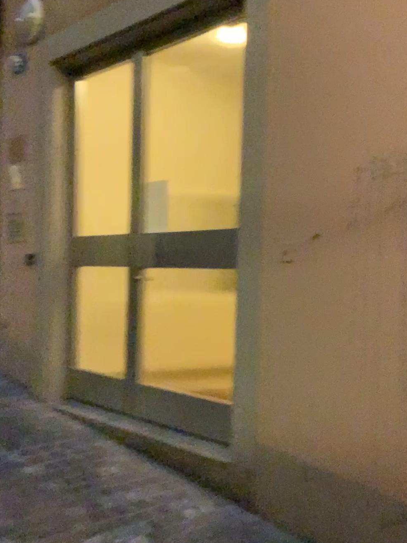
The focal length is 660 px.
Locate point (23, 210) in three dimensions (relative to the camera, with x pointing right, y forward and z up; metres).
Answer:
(-1.18, 4.46, 0.40)

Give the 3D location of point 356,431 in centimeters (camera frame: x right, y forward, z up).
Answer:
(59, 250, -62)

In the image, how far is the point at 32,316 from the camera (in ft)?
14.6

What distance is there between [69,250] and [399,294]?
270cm

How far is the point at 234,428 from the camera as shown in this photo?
2866 millimetres

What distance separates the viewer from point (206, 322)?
11.6ft

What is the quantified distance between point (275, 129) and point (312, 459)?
4.58 feet

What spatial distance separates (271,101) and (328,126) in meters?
0.34

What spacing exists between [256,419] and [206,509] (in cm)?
47

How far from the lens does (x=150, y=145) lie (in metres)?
3.97

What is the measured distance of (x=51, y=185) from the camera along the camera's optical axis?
14.6 feet

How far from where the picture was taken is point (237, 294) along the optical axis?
2.91 meters

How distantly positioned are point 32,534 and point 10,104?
9.58 feet

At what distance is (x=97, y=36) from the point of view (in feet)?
13.7

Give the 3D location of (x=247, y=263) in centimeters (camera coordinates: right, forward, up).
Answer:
(19, 290, 3)

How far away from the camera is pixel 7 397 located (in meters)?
4.37

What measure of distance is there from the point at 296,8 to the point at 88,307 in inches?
103

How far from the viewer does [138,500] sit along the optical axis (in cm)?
293
